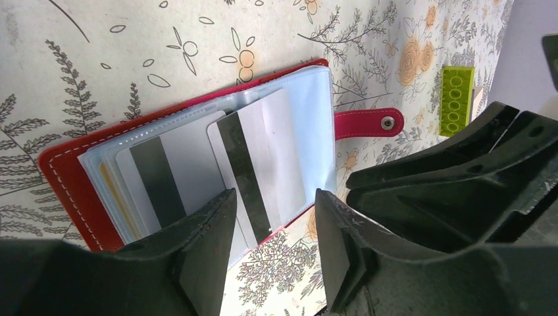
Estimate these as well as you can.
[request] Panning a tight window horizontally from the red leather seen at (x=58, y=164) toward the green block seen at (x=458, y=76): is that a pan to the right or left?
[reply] right
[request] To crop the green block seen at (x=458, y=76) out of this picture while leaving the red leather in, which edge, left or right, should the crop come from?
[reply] right
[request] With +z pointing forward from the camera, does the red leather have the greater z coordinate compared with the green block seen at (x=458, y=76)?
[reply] no
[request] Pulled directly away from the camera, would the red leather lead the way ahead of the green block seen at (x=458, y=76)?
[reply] no
